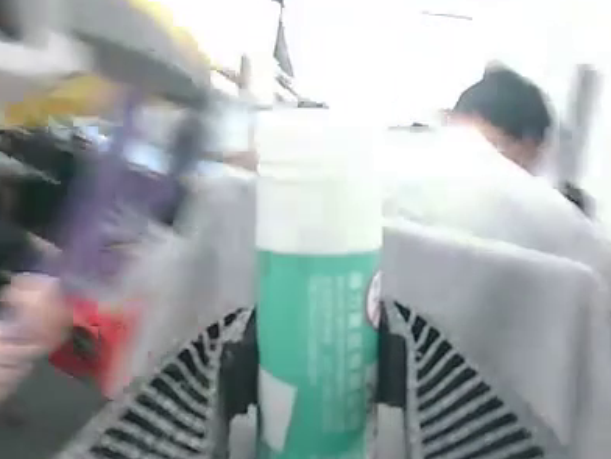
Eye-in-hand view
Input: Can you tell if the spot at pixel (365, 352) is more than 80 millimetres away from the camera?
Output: yes
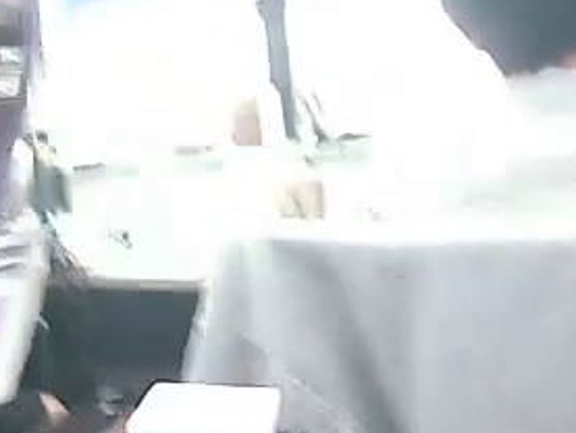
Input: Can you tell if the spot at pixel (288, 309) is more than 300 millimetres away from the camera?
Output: yes
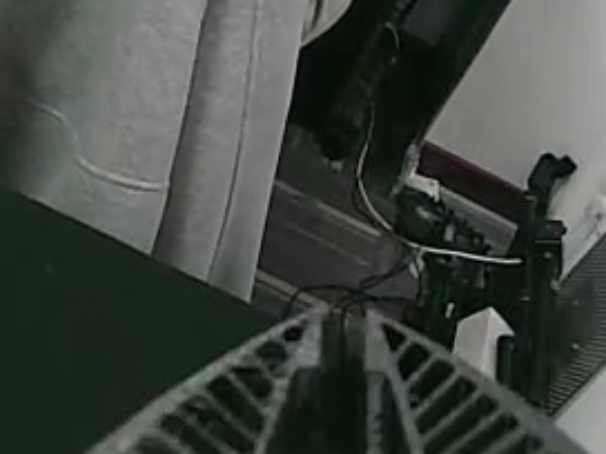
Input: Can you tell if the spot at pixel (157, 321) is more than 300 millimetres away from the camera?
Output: yes
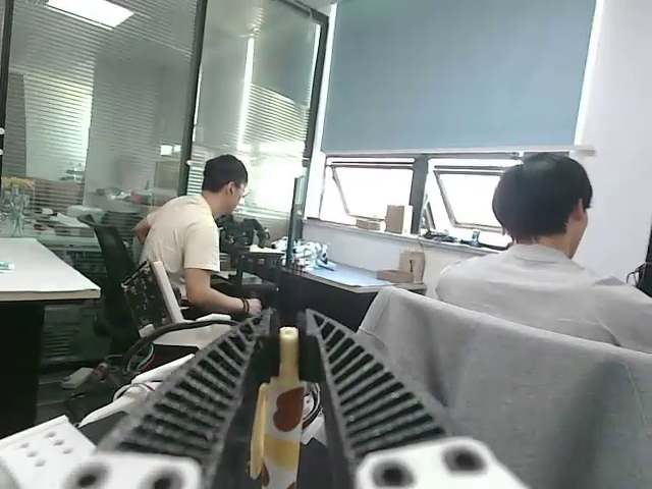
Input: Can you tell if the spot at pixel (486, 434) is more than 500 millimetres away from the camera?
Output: yes
